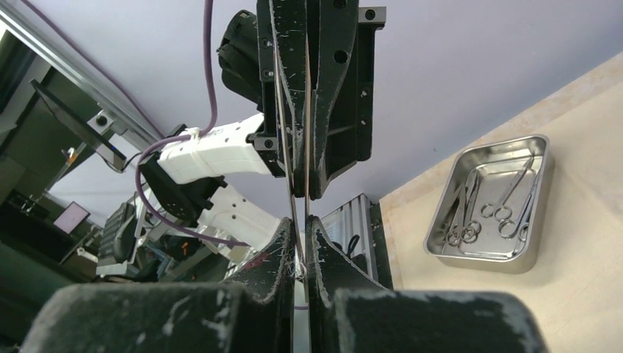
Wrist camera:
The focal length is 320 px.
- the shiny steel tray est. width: 0.162 m
